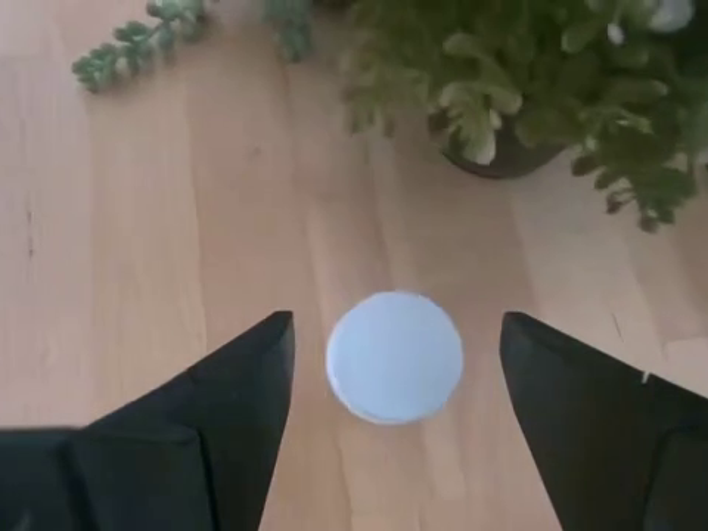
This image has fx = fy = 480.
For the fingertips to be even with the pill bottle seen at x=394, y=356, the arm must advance 1.8 centimeters.
